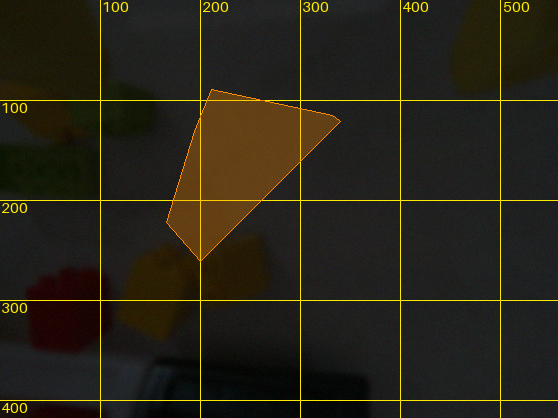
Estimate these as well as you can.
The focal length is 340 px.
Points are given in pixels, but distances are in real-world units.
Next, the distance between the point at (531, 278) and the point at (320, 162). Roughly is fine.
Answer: Going straight from the point at (531, 278) to the point at (320, 162) covers 128 mm.
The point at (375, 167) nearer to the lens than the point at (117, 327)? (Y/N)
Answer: Y.
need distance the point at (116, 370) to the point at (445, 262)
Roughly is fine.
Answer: Going straight from the point at (116, 370) to the point at (445, 262) covers 193 mm.
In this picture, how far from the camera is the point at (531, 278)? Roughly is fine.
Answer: Along the camera's viewing axis, the point at (531, 278) is 179 mm out.
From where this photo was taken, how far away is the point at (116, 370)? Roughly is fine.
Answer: Relative to the camera, the point at (116, 370) sits at a depth of 191 mm.
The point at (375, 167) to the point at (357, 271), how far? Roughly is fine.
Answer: The point at (375, 167) and the point at (357, 271) sit about 59 mm from each other.
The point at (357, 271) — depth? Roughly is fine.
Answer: The camera's distance to the point at (357, 271) comes out to 195 mm.
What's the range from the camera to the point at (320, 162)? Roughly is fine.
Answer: The range from the camera to the point at (320, 162) is 190 mm.
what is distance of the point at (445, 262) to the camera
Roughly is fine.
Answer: The point at (445, 262) sits 186 mm from the camera.
